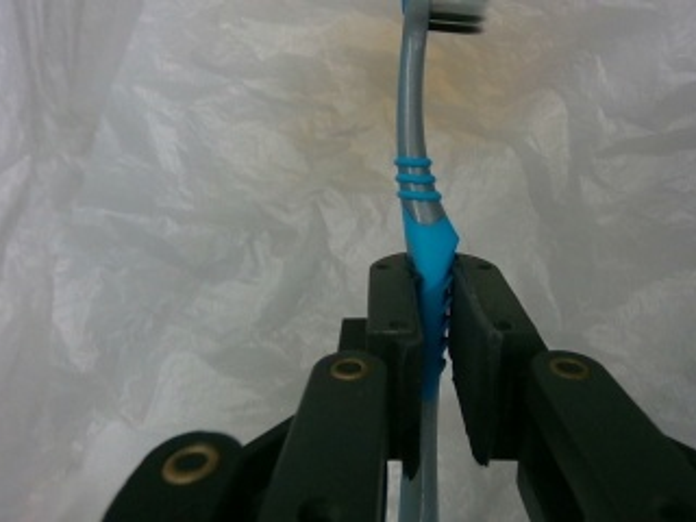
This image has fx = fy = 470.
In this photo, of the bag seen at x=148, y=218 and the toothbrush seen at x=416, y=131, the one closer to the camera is the toothbrush.
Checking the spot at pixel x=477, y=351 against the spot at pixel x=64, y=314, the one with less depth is the spot at pixel x=477, y=351.
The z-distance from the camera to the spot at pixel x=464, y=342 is 0.085 meters.
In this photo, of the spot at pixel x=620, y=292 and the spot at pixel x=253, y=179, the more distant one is the spot at pixel x=253, y=179.
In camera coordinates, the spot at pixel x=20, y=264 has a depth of 0.197 meters.
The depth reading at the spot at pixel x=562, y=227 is 0.177 meters.
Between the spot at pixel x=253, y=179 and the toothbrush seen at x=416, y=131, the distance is 0.116 meters.
